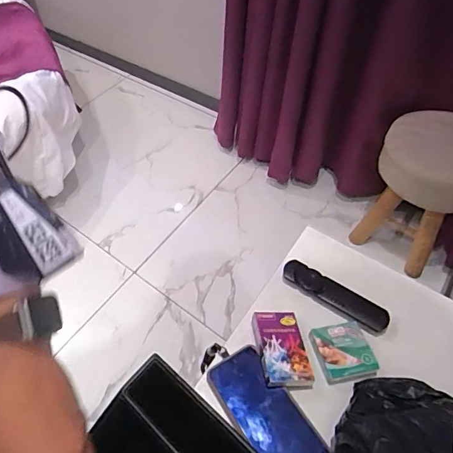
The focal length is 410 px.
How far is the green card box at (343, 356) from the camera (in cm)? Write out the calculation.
Opposite edges: (333, 324), (356, 380)
Physical size ≈ 7.7 cm
Size in pixels = √((356 - 333)² + (380 - 324)²) = 61 px
Depth = focal length × physical size / size in pixels = 410 × 7.7 / 61 = 51.8 cm
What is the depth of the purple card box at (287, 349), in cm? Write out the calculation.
Opposite edges: (271, 311), (291, 388)
Physical size ≈ 10.1 cm
Size in pixels = √((291 - 271)² + (388 - 311)²) = 80 px
Depth = focal length × physical size / size in pixels = 410 × 10.1 / 80 = 51.8 cm
